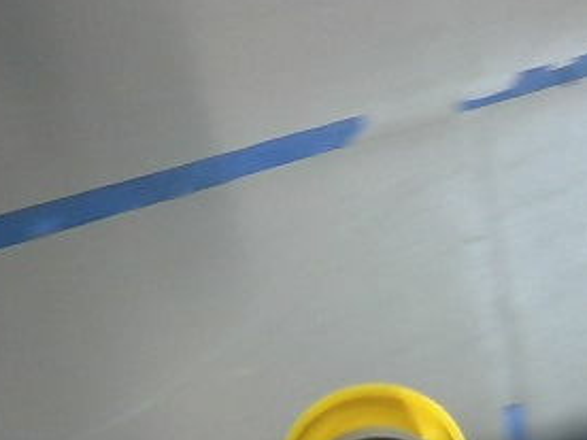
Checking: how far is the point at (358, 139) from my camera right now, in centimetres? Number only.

44.4

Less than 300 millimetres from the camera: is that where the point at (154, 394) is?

No.

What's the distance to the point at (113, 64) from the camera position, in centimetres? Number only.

41.2

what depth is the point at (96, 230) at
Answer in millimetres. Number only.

408

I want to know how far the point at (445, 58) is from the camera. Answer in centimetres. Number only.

45.9

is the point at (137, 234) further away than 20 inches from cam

No.

